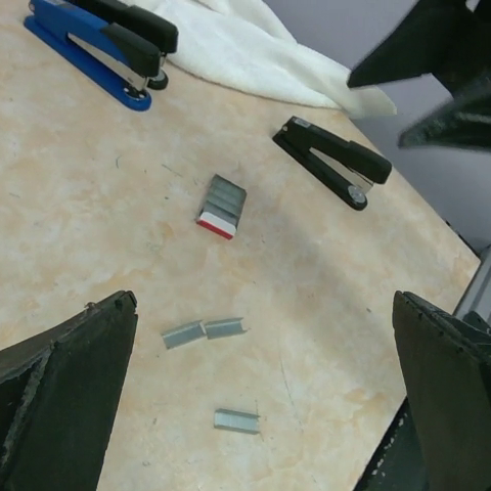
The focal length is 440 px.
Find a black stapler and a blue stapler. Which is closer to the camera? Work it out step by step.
Black stapler: at (356, 168), depth ≈ 55.7 cm
Blue stapler: at (116, 40), depth ≈ 43.8 cm
Depths: 43.8 < 55.7
Closer: blue stapler
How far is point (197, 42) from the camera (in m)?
0.570
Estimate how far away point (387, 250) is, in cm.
57.4
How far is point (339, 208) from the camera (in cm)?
56.9
